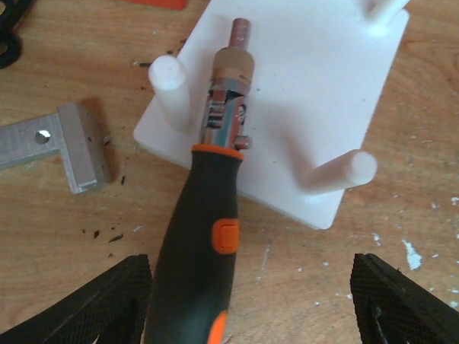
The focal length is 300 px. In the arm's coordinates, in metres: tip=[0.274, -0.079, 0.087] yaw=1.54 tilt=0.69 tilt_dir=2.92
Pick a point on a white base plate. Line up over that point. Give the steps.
White base plate: at (322, 64)
Spot straight below the gripper: (237, 259)
Gap right in the image: about 0.054 m
Gap up in the image: about 0.113 m
Image right, in the arm's axes = (cos(yaw), sin(yaw)) = (cos(1.54), sin(1.54)) = (0.031, 1.000)
Image up, in the arm's axes = (-sin(yaw), cos(yaw)) = (-1.000, 0.031)
Move = gap right * image right + gap up * image up = 0.054 * (0.031, 1.000) + 0.113 * (-1.000, 0.031) = (-0.111, 0.058) m
Goal = tip + move = (0.274, -0.079) + (-0.111, 0.058) = (0.163, -0.021) m
Distance to move = sqrt((-0.111)^2 + 0.058^2) = 0.125 m
Already lined up (within 0.02 m)? 0.125 >= 0.02, so no
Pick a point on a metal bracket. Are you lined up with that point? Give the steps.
Metal bracket: at (66, 132)
Spot straight below the gripper: (237, 259)
Gap right in the image: about -0.087 m
Gap up in the image: about 0.061 m
Image right, in the arm's axes = (cos(yaw), sin(yaw)) = (cos(1.54), sin(1.54)) = (0.031, 1.000)
Image up, in the arm's axes = (-sin(yaw), cos(yaw)) = (-1.000, 0.031)
Move = gap right * image right + gap up * image up = -0.087 * (0.031, 1.000) + 0.061 * (-1.000, 0.031) = (-0.064, -0.085) m
Goal = tip + move = (0.274, -0.079) + (-0.064, -0.085) = (0.210, -0.164) m
Distance to move = sqrt((-0.064)^2 + (-0.085)^2) = 0.106 m
Lined up (within 0.02 m)? 0.106 >= 0.02, so no
